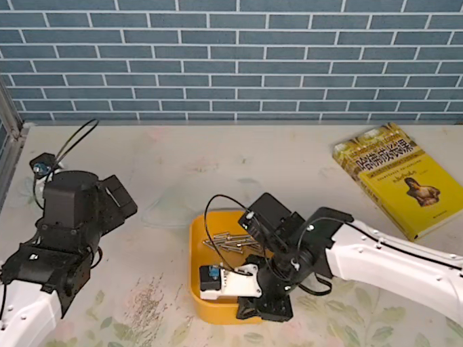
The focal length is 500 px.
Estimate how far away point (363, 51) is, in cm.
111.5
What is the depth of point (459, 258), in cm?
52.8
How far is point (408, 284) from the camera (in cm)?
53.8
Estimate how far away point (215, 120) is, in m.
1.272
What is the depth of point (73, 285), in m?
0.576
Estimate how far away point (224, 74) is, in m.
1.159
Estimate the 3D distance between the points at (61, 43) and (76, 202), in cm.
61.2
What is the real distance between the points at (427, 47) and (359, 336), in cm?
64.2
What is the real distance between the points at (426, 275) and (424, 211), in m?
0.542
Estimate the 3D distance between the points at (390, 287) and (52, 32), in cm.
86.7
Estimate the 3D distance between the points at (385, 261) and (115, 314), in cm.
55.5
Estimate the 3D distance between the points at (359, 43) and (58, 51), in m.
0.668
